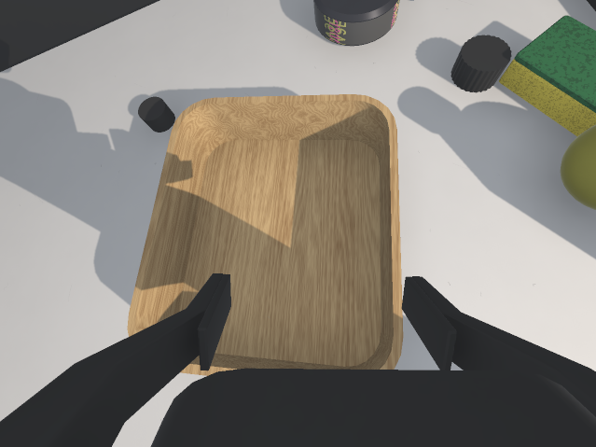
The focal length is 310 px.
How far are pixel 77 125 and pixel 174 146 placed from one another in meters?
0.175

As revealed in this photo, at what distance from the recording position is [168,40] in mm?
346

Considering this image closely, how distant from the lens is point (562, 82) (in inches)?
9.28

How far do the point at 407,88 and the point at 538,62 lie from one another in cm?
10.0

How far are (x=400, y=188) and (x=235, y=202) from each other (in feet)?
0.471

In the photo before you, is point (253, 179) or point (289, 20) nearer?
point (253, 179)

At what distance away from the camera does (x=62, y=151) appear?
0.317m

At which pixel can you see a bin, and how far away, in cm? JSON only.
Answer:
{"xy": [282, 230], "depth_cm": 26.0}

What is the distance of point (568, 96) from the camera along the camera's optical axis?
239mm

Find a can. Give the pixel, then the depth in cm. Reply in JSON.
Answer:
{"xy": [356, 2], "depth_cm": 28.2}

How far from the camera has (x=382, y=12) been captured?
279mm

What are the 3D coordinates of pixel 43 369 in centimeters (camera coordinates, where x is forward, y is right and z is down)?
(25.4, -20.8, 11.8)

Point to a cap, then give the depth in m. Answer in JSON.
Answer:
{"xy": [157, 114], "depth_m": 0.291}

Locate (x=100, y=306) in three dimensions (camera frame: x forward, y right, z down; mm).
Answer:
(263, -169, 70)

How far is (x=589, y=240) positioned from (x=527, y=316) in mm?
77

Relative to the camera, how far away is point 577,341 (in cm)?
21.5

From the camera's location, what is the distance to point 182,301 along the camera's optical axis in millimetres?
253

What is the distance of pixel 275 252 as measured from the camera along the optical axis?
25.5cm

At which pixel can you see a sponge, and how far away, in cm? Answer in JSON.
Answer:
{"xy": [573, 76], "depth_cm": 23.6}

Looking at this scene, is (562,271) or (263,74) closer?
(562,271)
